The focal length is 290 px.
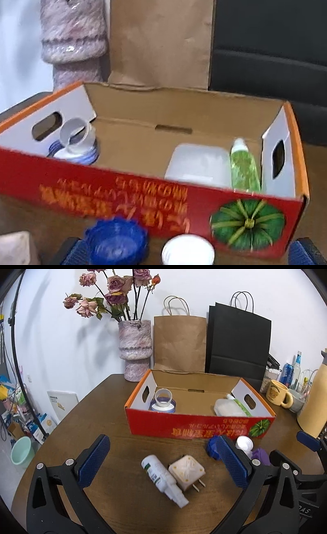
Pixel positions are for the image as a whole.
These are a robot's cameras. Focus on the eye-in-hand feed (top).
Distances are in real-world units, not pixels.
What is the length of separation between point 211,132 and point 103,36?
11.09 inches

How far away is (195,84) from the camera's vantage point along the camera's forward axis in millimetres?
473

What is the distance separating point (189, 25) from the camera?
44.7 centimetres

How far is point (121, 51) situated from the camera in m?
0.520

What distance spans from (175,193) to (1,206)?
0.207m

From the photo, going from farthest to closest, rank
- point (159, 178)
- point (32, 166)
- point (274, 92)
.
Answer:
point (274, 92) → point (32, 166) → point (159, 178)

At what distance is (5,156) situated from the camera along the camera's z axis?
256 millimetres

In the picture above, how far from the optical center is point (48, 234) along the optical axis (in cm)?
24.3

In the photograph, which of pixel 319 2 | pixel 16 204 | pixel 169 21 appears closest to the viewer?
pixel 16 204

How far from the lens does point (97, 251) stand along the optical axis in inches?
8.35

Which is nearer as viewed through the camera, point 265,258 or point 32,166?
point 265,258

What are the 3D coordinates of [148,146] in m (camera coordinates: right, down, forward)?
(-0.021, 0.019, 0.394)

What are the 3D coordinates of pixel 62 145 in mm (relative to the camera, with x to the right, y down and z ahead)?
(-142, 16, 383)

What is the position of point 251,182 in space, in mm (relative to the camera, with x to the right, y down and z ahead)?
(85, 49, 268)

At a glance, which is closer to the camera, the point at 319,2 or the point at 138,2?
the point at 319,2

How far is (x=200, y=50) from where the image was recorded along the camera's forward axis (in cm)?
45.4

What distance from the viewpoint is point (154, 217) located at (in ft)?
0.744

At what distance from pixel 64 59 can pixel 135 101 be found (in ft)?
0.542

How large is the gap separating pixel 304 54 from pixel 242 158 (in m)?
0.190

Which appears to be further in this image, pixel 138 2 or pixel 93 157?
pixel 138 2

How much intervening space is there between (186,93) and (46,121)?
20.0 centimetres

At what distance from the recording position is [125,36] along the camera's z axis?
504mm
